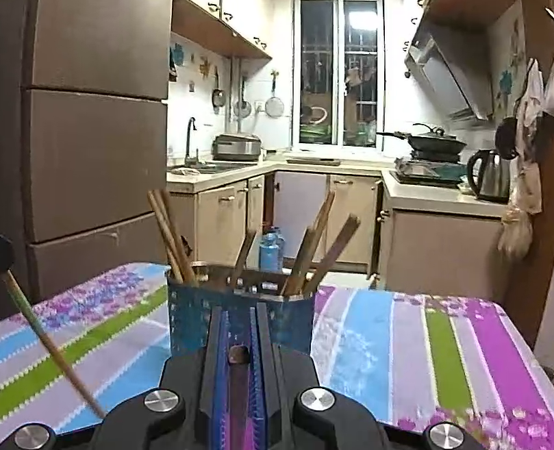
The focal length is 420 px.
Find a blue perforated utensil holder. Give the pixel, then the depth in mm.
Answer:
(193,322), 393 mm

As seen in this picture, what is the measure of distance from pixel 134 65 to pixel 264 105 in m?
2.469

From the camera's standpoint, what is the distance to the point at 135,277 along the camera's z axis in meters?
0.798

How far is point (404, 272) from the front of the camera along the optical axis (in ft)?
5.260

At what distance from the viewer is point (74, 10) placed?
820mm

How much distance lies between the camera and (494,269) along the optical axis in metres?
1.510

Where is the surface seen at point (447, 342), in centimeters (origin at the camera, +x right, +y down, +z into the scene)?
(25.0, 17.1, 56.4)

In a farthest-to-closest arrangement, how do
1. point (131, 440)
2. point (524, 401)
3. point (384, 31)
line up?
point (384, 31) → point (524, 401) → point (131, 440)

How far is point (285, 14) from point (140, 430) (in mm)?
3704

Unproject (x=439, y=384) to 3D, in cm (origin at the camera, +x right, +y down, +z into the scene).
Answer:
(19.8, 19.1, 45.7)

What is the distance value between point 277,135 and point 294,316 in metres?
3.231

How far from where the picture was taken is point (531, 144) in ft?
4.058

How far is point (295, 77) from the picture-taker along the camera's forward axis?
3457 mm

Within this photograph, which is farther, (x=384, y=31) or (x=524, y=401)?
(x=384, y=31)

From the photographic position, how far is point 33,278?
848 mm

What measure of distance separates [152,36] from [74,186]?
52.8 centimetres

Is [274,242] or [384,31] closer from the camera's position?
[274,242]

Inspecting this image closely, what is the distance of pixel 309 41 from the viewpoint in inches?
133.14
